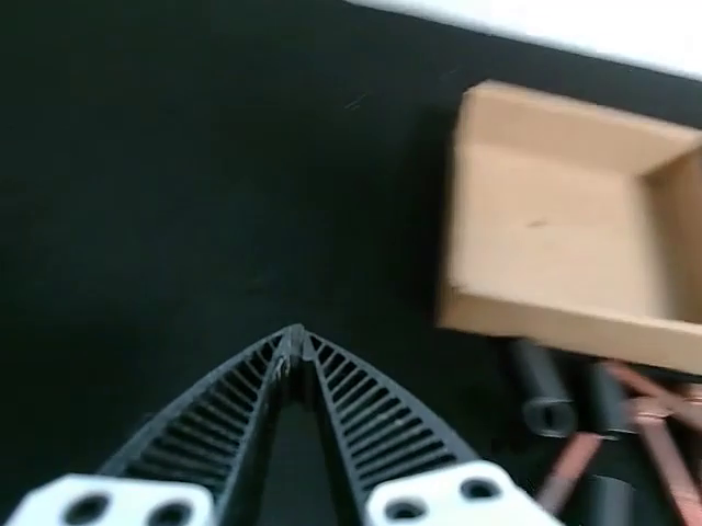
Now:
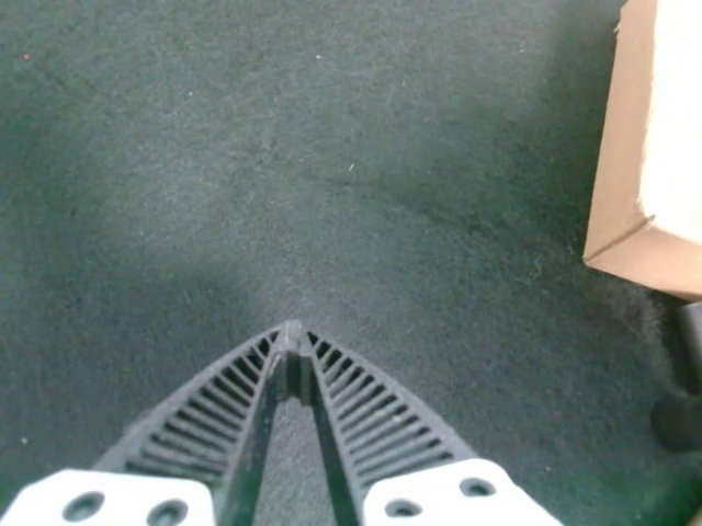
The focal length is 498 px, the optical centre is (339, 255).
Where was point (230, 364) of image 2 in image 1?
on the gripper
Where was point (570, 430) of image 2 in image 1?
hidden
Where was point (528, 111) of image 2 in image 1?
[385, 212]
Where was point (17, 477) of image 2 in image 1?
out of view
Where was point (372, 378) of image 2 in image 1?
on the gripper
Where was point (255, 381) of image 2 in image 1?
on the gripper
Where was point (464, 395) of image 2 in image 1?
hidden
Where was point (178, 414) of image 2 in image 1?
on the gripper
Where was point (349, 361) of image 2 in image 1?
on the gripper
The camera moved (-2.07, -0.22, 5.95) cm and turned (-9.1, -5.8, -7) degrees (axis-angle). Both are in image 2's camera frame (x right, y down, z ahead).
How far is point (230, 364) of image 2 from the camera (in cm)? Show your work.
Match in image 1: it moves with the camera, so can't triangulate
Estimated depth ≈ 10.7 cm
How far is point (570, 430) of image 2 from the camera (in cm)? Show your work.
Match in image 1: hidden, so can't triangulate
Estimated depth ≈ 16.6 cm
